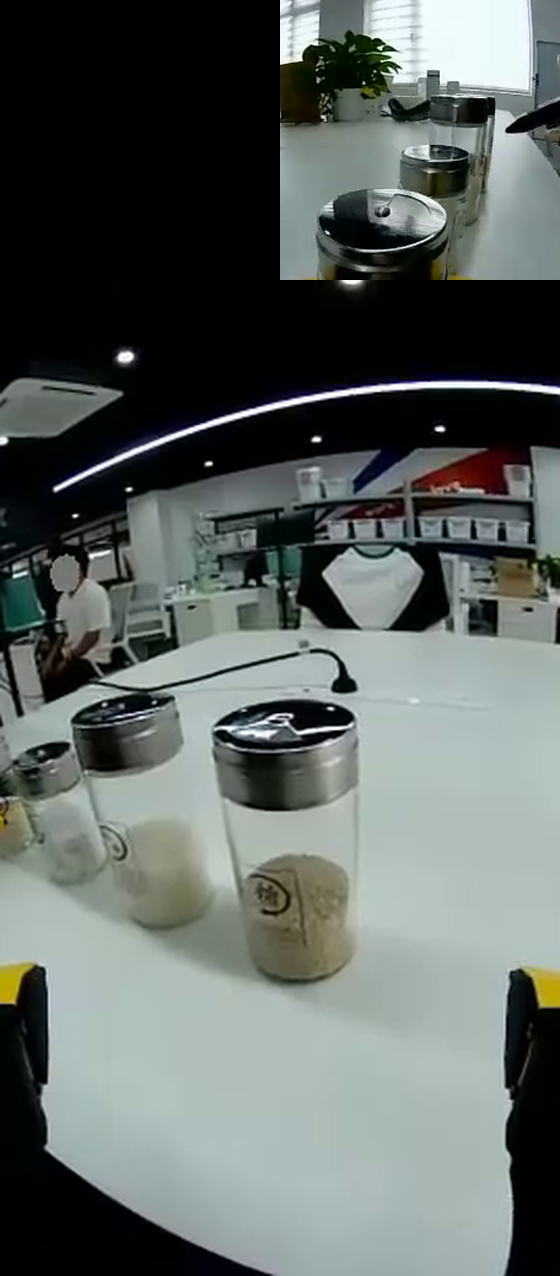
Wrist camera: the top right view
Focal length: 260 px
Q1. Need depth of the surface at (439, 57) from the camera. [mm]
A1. 2455 mm

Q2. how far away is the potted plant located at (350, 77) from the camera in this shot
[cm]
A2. 93.7 cm

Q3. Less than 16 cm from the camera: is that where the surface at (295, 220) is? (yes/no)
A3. no

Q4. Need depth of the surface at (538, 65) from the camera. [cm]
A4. 188.7 cm

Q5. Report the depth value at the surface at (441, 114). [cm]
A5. 21.9 cm

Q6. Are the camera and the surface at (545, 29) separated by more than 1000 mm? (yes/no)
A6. yes

